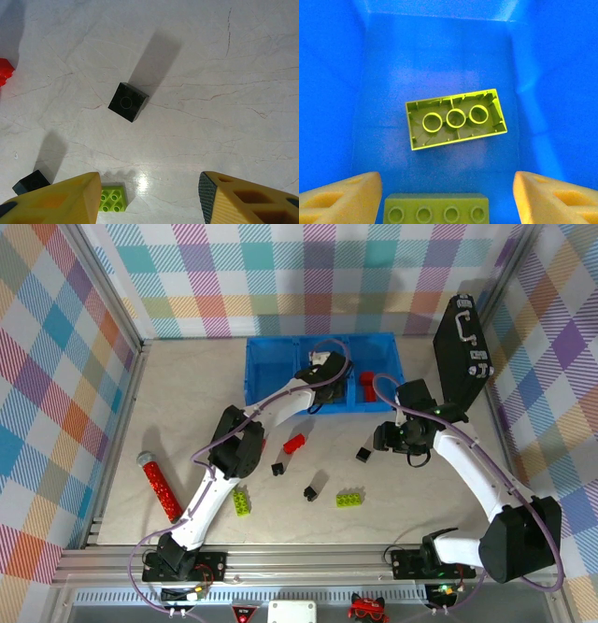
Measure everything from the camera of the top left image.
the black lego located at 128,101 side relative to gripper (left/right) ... Left
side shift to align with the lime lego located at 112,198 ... Left 4.6 cm
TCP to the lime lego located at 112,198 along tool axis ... 9.2 cm
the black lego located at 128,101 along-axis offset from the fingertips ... 11.3 cm
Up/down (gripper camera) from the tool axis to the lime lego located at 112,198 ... Down
